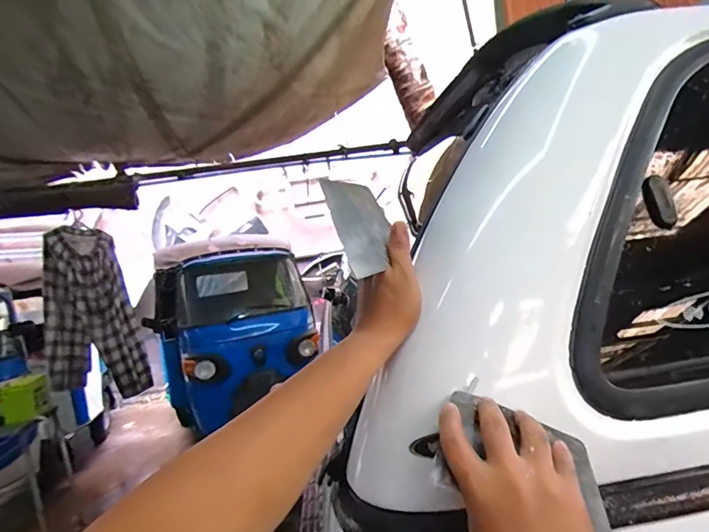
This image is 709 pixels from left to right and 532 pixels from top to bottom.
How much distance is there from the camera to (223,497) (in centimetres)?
29.6

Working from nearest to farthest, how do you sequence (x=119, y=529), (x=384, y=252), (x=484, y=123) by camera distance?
1. (x=119, y=529)
2. (x=384, y=252)
3. (x=484, y=123)

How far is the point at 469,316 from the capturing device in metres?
0.592

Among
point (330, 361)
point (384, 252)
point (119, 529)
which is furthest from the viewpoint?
point (384, 252)

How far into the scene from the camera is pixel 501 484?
0.297 metres

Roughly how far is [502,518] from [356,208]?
0.293 meters

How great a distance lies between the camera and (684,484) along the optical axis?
15.29 inches

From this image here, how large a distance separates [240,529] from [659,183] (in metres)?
0.527

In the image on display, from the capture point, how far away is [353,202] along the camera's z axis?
1.425 feet

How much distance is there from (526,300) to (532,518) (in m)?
0.352

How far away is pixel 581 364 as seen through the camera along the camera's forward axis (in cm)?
40.4

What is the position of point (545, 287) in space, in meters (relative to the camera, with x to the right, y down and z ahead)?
(0.270, 0.031, 0.584)

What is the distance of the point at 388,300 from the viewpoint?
1.390ft

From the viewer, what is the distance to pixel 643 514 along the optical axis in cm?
37.4

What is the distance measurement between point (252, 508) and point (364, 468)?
31.6cm

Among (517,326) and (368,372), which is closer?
(368,372)

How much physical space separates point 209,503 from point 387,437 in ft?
1.174

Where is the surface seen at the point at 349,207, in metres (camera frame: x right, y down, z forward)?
(-0.004, -0.057, 0.421)

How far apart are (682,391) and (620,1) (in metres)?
0.522

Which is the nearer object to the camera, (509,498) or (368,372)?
(509,498)

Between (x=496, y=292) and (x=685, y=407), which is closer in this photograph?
(x=685, y=407)

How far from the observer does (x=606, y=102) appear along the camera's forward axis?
2.015 ft

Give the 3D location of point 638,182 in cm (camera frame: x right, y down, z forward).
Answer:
(32.0, -9.4, 46.1)
